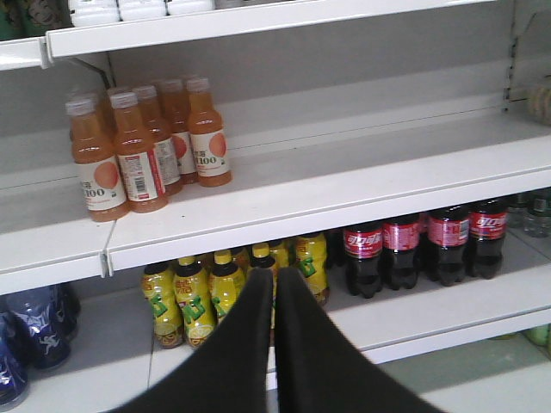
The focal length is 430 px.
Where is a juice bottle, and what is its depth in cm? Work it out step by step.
Pixel: (205, 120)
Opposite edges: (198, 78), (215, 185)
Apparent span = √((215 - 198)² + (185 - 78)²) = 108 px
Actual span ≈ 19.4 cm
Depth = focal length × actual span / apparent span = 430 × 19.4 / 108 = 77.2 cm
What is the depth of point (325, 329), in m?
0.09
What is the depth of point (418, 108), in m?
0.99
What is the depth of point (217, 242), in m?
0.64
